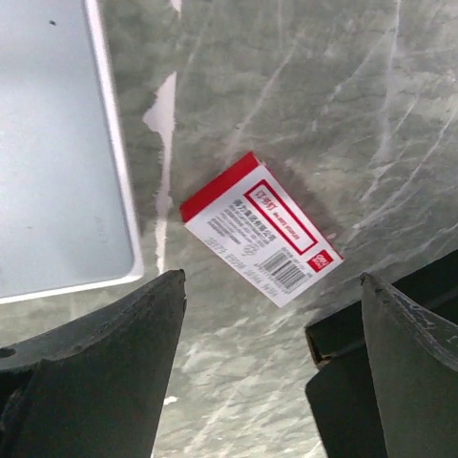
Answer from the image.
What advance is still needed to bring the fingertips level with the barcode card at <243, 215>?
2.5 cm.
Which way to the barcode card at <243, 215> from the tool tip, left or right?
Left.
